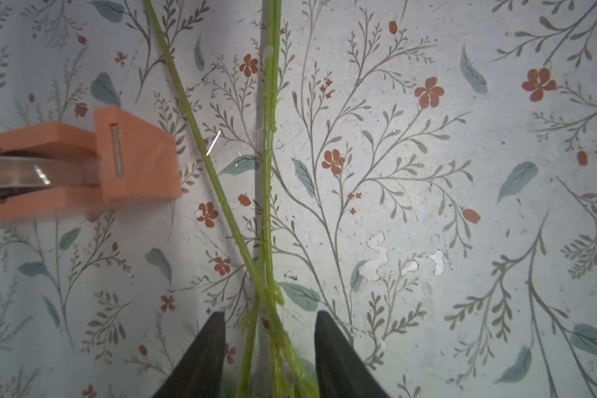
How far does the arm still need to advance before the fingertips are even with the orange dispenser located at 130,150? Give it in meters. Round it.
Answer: 0.06 meters
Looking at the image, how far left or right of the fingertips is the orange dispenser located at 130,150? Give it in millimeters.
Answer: left by 80 millimeters
